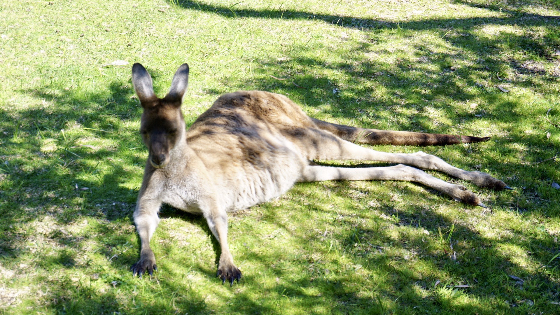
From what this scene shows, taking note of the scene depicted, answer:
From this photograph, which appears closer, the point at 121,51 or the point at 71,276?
the point at 71,276

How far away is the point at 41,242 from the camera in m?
3.63

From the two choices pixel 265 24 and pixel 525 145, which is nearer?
pixel 525 145

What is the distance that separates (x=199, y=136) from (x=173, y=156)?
28.2 inches

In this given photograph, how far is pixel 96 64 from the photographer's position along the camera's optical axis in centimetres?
625

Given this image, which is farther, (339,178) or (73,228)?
(339,178)

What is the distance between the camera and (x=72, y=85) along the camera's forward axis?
5.85 m

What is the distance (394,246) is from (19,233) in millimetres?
2990

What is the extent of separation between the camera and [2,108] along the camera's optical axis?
5391 mm

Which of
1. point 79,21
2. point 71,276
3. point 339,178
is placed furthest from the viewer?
point 79,21

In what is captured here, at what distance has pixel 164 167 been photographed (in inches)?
143

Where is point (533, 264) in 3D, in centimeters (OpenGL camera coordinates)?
(193, -81, -353)

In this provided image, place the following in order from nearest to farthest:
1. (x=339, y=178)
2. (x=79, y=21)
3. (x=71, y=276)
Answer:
1. (x=71, y=276)
2. (x=339, y=178)
3. (x=79, y=21)

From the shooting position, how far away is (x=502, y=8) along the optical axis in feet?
25.0

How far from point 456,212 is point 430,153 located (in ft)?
3.37

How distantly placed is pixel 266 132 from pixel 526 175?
2579 mm

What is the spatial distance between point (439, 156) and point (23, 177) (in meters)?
4.13

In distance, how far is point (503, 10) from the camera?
7559mm

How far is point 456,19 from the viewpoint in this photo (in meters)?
7.41

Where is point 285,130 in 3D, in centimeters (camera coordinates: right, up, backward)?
(5, 27, -473)

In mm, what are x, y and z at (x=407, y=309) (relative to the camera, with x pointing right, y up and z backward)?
(846, -1011, -3098)

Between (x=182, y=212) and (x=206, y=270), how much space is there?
2.49 ft

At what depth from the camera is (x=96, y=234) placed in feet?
12.3
